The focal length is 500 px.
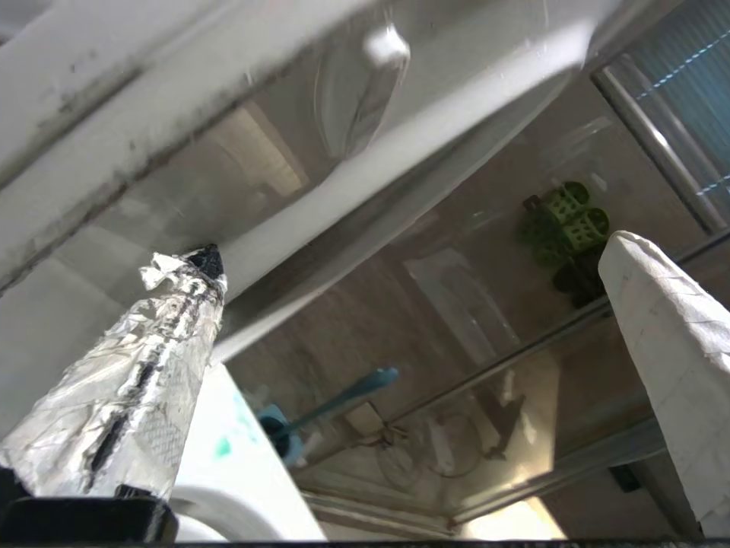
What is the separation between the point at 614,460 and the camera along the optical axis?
1240 mm

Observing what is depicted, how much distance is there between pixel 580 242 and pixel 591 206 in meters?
0.12

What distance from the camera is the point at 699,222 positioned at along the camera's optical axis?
1438 mm

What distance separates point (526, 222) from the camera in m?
1.67

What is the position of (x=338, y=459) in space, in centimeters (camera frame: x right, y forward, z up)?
(-4.7, 88.2, -33.4)

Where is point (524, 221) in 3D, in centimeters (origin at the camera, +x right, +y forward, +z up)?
(54.4, 167.5, 17.7)

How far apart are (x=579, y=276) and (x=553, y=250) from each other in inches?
4.75

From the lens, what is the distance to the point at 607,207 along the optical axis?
61.65 inches

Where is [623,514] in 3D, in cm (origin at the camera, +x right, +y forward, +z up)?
(69.1, 128.8, -64.0)

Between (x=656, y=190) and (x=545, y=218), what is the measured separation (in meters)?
0.33

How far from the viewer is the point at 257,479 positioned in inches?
19.44

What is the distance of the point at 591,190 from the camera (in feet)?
5.18

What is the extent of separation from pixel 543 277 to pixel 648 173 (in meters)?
0.45

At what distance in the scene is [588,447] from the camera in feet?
4.22

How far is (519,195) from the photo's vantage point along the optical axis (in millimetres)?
1666

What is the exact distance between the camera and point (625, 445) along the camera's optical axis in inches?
48.45
